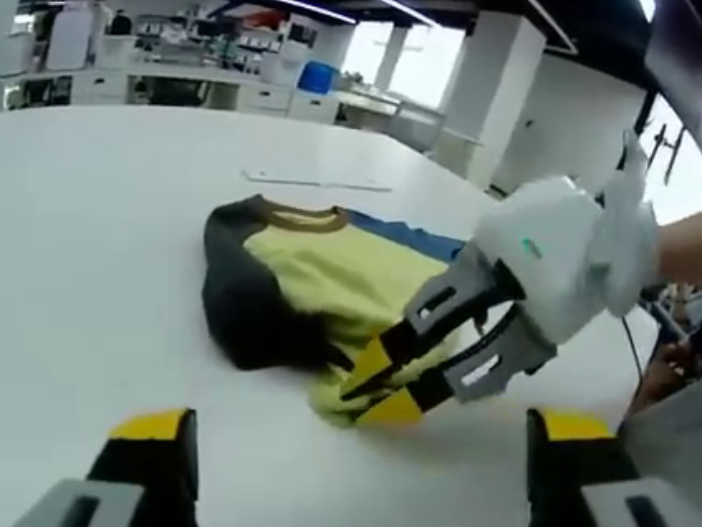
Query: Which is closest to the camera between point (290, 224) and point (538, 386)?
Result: Closer: point (538, 386)
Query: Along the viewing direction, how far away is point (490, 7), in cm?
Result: I'd say 365.5 cm.
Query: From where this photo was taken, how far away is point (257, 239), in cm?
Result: Roughly 37.9 cm from the viewpoint.
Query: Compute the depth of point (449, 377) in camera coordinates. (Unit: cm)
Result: Point (449, 377) sits about 19.4 cm away.
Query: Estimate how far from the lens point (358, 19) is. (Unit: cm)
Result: It's roughly 596.7 cm from the lens.
